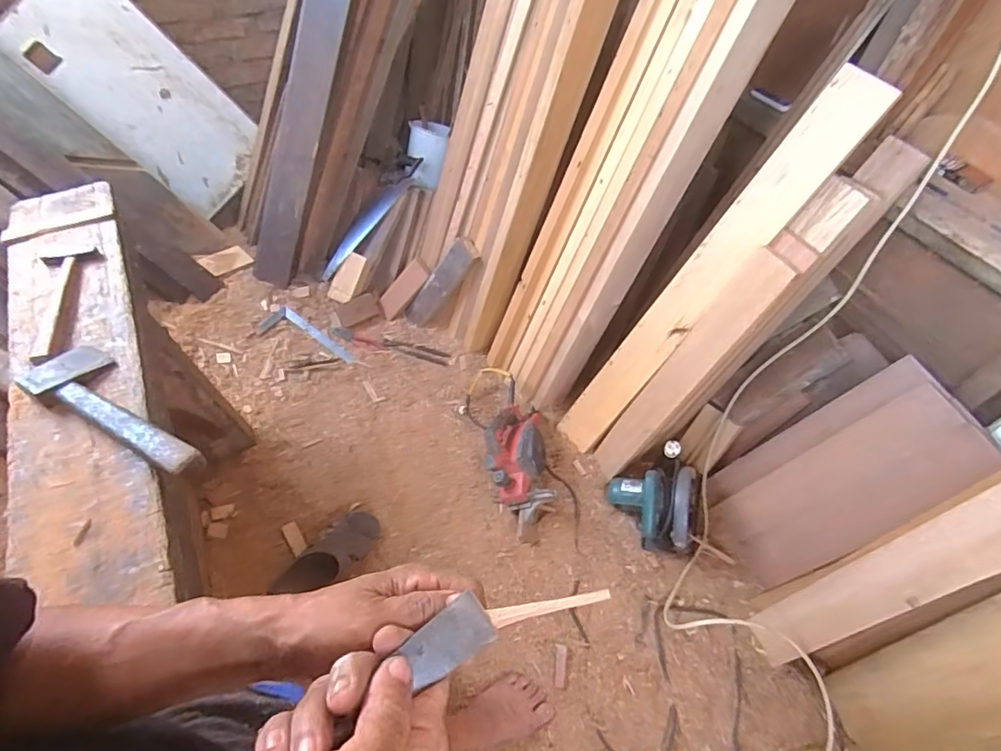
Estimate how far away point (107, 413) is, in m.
0.733
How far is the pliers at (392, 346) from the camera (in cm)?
163.9
